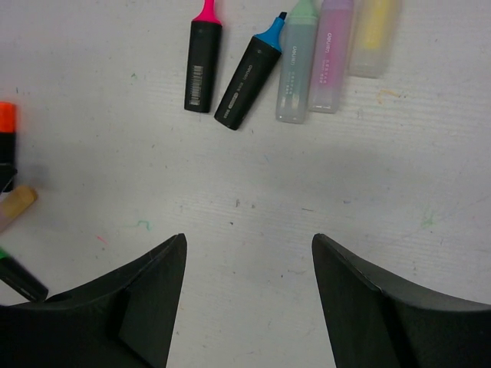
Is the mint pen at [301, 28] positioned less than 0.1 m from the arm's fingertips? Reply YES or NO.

NO

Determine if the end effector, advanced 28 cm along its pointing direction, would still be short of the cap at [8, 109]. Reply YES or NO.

NO

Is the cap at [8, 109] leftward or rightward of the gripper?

With the gripper as reference, the cap at [8, 109] sits to the left.

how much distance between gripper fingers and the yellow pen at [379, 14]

The Euclidean distance from the gripper fingertips to the yellow pen at [379, 14] is 17.6 cm.

